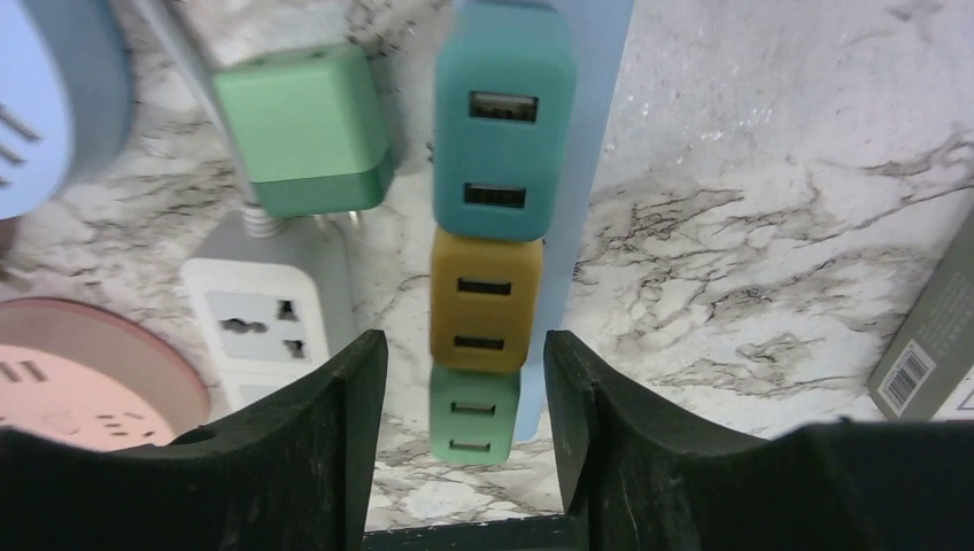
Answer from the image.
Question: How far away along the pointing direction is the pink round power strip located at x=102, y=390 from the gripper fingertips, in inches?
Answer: 0.8 inches

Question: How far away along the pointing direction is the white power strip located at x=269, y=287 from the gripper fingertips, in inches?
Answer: 1.1 inches

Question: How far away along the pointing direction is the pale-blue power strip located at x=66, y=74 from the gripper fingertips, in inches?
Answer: 1.9 inches

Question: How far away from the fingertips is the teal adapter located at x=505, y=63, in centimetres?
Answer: 8.5 centimetres

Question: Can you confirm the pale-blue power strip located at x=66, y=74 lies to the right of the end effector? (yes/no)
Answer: no

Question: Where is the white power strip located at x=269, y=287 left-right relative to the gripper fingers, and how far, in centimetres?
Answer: 7.0 centimetres to the left

